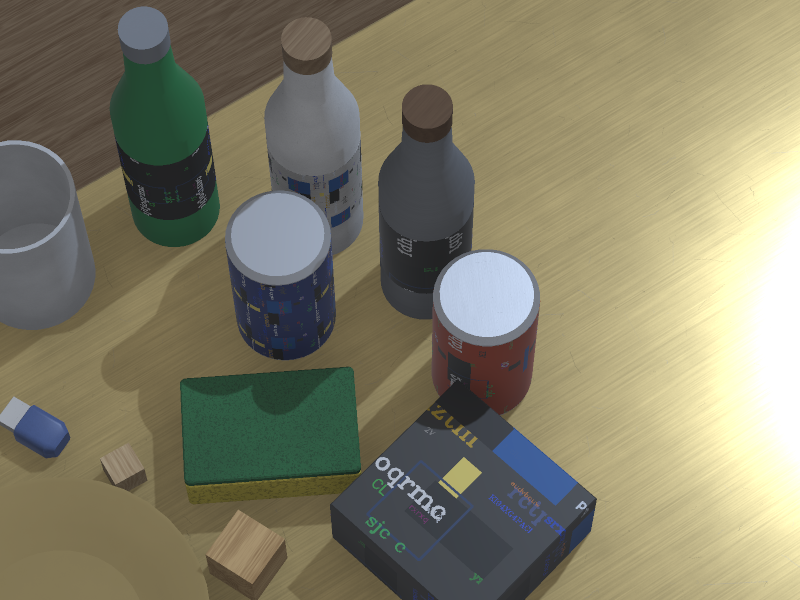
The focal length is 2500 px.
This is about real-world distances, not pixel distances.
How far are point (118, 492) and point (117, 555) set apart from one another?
40 mm

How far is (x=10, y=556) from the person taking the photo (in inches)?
62.30

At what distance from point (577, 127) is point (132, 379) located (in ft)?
1.159

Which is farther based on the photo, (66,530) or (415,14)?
(415,14)

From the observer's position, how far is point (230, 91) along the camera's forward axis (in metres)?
2.418

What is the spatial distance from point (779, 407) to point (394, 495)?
0.272 metres

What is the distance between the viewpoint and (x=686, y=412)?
5.347ft

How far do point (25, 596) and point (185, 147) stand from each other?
11.82 inches

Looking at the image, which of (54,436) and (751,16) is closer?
(54,436)

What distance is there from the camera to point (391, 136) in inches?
67.70

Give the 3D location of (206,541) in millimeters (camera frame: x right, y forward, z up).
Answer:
(-123, 1593, -154)

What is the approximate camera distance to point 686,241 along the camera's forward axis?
168.4 cm

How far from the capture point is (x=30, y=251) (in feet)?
5.113

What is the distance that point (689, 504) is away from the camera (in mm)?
1602

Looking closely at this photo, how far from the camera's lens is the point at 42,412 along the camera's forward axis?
1.611 meters

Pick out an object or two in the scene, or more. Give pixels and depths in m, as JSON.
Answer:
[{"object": "can", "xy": [485, 327], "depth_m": 1.522}]

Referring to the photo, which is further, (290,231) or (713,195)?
(713,195)

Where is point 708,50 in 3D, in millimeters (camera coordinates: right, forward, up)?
(216, 1748, 175)
